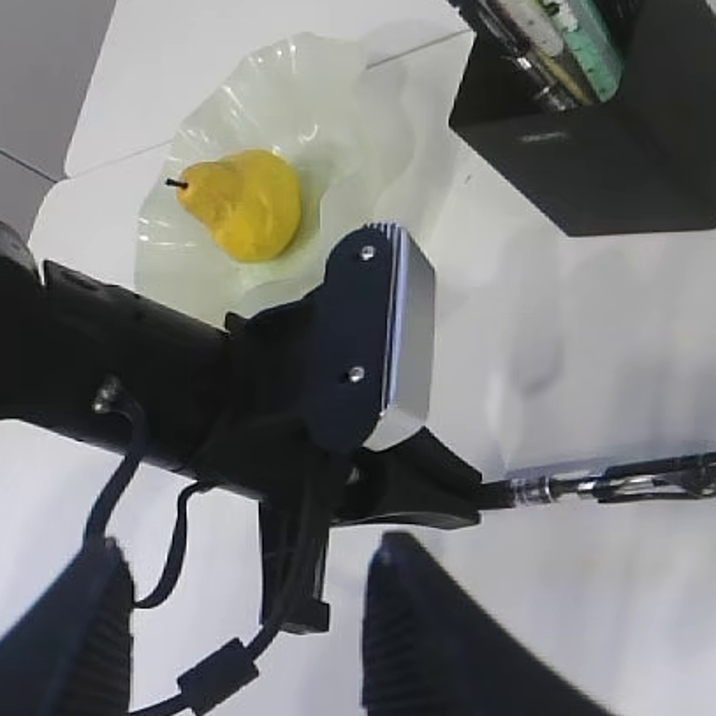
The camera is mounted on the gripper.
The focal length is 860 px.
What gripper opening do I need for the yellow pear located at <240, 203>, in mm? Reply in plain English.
Width-wise, the yellow pear located at <240, 203> comes in at 70 mm.
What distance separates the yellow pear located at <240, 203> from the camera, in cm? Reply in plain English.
The yellow pear located at <240, 203> is at a depth of 54.9 cm.
